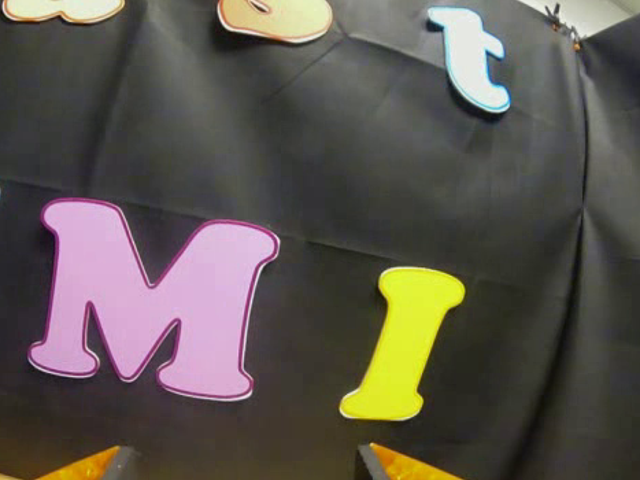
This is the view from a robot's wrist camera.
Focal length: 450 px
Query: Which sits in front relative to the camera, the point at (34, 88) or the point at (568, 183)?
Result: The point at (34, 88).
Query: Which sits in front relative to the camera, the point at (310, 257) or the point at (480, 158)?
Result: The point at (310, 257).
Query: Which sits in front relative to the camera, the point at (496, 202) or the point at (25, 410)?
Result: The point at (25, 410).
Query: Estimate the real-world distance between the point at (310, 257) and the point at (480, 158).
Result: About 426 mm.
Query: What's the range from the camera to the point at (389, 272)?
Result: About 729 mm.
